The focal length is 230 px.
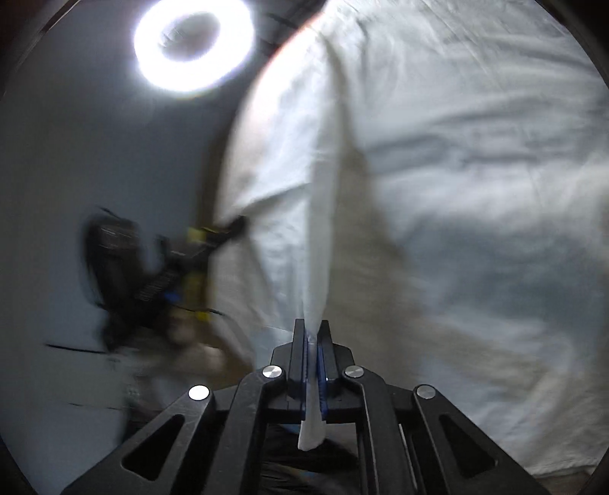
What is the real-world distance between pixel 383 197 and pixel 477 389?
11.4 centimetres

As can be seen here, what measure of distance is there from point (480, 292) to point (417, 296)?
33 millimetres

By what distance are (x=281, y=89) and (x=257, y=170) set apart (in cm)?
14.8

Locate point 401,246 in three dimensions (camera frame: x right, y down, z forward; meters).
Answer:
(0.049, -0.009, 0.117)

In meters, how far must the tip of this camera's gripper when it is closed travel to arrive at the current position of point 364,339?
0.034

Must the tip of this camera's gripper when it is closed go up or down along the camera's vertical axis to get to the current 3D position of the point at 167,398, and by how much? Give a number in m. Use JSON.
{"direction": "down", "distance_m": 0.069}

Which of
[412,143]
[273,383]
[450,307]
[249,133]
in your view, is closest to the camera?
[273,383]

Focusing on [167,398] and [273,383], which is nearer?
[273,383]

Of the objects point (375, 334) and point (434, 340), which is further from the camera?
point (375, 334)

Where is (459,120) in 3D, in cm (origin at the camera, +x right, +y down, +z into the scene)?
(8.1, -7.6, 8.9)

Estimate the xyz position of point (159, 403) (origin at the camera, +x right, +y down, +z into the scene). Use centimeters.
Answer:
(-11.4, 10.9, 12.9)

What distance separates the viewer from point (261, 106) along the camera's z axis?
0.383m

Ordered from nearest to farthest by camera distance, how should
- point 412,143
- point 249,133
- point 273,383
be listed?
point 273,383 → point 412,143 → point 249,133

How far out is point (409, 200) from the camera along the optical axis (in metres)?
0.114

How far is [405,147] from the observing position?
116 millimetres

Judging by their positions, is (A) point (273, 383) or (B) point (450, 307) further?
(B) point (450, 307)

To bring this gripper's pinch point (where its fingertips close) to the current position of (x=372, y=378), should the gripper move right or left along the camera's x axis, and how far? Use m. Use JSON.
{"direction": "right", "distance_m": 0.021}

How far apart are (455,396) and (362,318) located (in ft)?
0.239

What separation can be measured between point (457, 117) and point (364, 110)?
7.4 centimetres

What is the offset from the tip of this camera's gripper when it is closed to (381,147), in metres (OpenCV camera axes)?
(0.045, -0.108, 0.000)

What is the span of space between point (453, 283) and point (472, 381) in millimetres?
47

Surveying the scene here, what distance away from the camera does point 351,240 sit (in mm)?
145

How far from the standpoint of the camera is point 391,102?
0.123 m

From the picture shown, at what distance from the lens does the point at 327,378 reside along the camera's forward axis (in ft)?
0.246

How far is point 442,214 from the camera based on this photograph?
3.89 inches

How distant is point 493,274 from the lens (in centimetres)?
7.7

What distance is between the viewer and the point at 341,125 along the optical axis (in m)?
0.160
